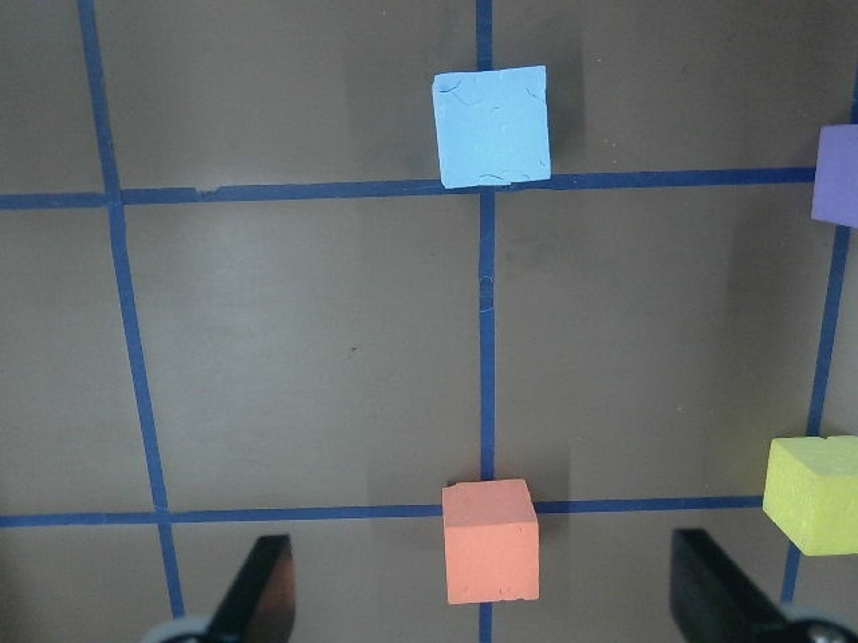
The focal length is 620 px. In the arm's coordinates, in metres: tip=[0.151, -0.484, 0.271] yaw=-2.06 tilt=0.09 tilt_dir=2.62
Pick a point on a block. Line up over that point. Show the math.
Block: at (489, 516)
Spot straight below the gripper: (450, 325)
Offset right in the image ~ 0.022 m
Offset up in the image ~ -0.121 m
Image right, in the arm's axes = (cos(yaw), sin(yaw)) = (cos(-2.06), sin(-2.06)) = (-0.470, -0.883)
Image up, in the arm's axes = (-sin(yaw), cos(yaw)) = (0.883, -0.470)
Move = offset right * image right + offset up * image up = 0.022 * (-0.470, -0.883) + (-0.121) * (0.883, -0.470) = (-0.117, 0.037) m
Goal = tip + move = (0.151, -0.484) + (-0.117, 0.037) = (0.034, -0.447) m
Distance to move = sqrt((-0.117)**2 + 0.037**2) = 0.123 m
Lined up already (within 0.02 m)? 0.123 >= 0.02, so no
